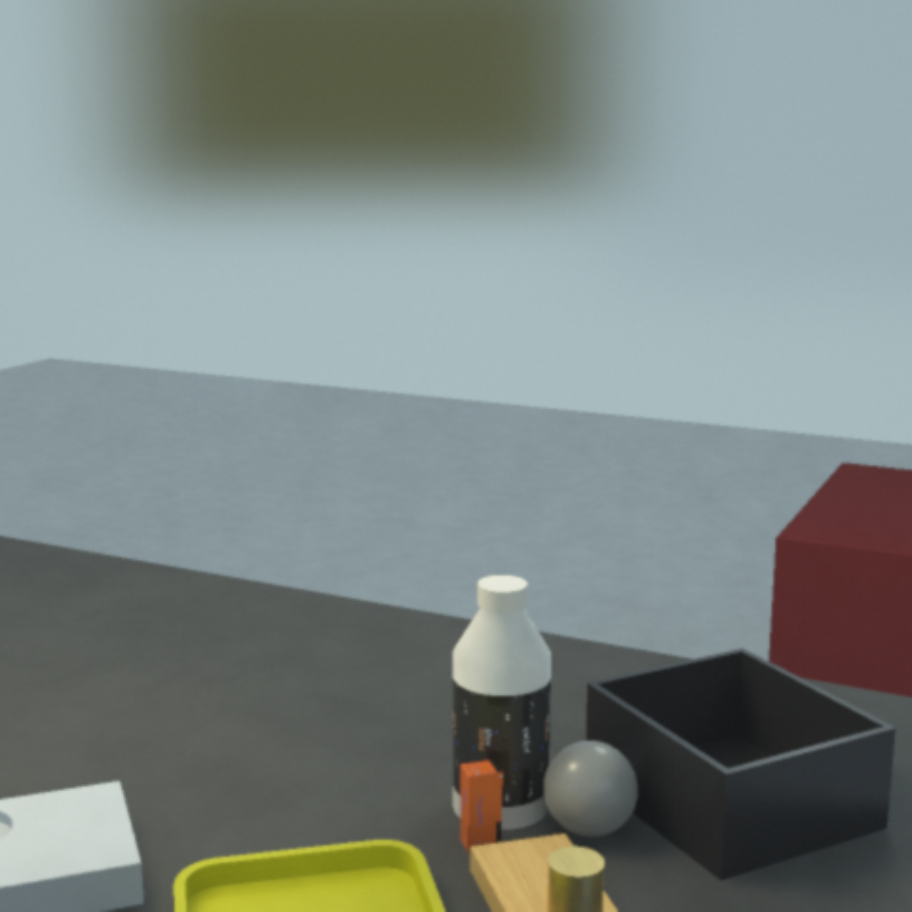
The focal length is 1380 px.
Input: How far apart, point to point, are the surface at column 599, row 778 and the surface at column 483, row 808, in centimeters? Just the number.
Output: 7.1
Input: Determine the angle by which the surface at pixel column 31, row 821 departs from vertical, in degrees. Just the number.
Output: 90
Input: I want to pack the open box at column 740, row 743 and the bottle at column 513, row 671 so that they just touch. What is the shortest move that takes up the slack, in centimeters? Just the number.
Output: 3.8
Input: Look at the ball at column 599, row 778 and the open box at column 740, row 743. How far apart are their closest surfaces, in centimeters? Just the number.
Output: 0.8
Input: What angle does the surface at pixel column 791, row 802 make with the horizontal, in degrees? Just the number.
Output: 90
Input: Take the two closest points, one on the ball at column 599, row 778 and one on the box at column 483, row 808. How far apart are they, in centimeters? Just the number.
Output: 3.1
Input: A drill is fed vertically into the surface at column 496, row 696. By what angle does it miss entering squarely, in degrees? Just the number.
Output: 90
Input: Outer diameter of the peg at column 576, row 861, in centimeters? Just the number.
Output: 2.9
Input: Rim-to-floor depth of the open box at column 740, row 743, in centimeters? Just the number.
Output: 6.3
